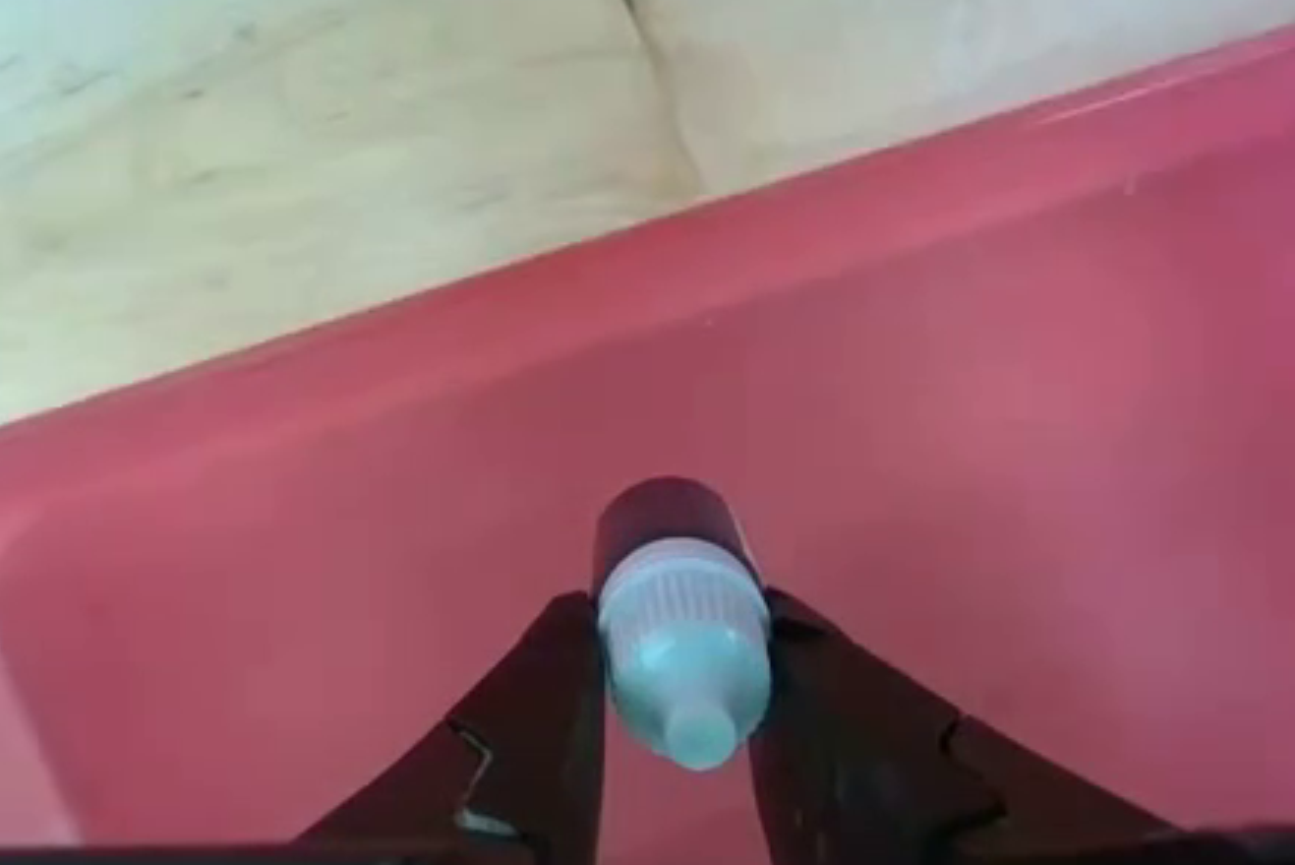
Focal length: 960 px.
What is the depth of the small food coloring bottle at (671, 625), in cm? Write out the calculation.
True span ≈ 1.7 cm
Edge pixels: (600, 635), (769, 612)
Span in pixels = √((769 − 600)² + (635 − 612)²) = 171 px
Depth = focal length × true span / span in pixels = 960 × 1.7 / 171 = 9.5 cm
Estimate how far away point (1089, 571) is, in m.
0.15
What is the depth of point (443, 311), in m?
0.14
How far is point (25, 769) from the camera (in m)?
0.15
